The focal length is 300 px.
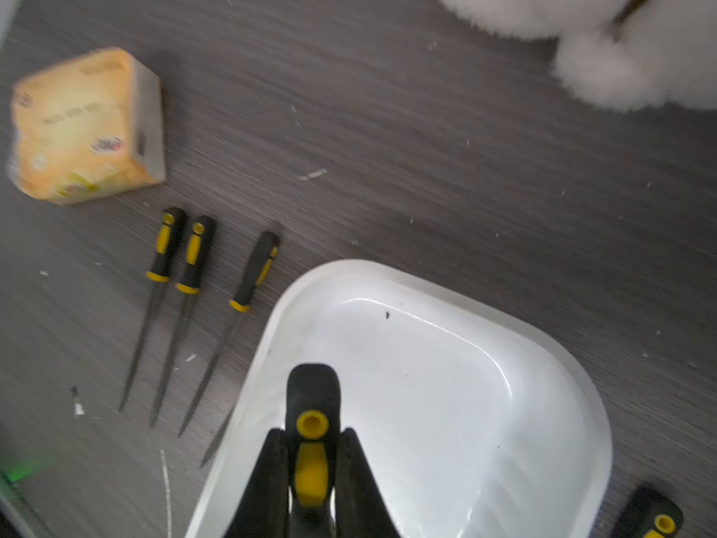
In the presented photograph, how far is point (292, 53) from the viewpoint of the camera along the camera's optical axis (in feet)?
0.82

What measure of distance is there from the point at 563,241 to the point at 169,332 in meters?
0.30

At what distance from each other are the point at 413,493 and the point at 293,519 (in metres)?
0.17

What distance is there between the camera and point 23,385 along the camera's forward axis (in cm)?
26.0

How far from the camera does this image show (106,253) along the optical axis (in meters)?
0.26

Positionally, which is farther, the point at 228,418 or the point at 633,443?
the point at 228,418

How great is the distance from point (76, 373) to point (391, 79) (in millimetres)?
374

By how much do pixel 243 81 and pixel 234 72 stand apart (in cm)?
1.4

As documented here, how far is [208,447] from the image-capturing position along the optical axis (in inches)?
9.03

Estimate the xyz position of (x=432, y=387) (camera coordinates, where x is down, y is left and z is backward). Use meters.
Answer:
(0.074, -0.047, -0.210)

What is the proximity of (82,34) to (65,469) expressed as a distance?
41.6 cm

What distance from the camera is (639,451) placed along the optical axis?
0.646 ft

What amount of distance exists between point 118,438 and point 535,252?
0.36m

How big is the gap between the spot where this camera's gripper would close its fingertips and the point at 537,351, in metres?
0.12

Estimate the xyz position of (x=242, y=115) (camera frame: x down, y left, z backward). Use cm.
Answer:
(-12.5, 10.3, -25.3)

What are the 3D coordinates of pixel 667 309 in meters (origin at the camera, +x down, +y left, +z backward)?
(0.022, -0.177, -0.202)

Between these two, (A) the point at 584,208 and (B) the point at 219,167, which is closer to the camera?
(A) the point at 584,208

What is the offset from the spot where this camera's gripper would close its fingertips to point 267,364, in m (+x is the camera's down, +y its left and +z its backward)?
(0.000, 0.040, -0.073)

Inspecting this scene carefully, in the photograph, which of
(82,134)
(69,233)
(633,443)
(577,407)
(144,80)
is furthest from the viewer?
(69,233)

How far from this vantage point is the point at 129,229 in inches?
10.18

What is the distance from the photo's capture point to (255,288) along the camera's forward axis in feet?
0.75

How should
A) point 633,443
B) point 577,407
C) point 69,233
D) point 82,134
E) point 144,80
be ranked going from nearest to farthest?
point 577,407 → point 633,443 → point 82,134 → point 144,80 → point 69,233

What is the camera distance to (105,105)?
8.75 inches

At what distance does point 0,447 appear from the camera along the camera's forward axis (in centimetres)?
25.7

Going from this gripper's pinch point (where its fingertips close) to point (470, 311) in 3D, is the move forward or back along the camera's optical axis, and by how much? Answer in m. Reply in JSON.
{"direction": "forward", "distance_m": 0.062}

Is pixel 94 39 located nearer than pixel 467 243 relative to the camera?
No

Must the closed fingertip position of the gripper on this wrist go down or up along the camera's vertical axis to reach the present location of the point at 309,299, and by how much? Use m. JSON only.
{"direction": "up", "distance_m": 0.034}
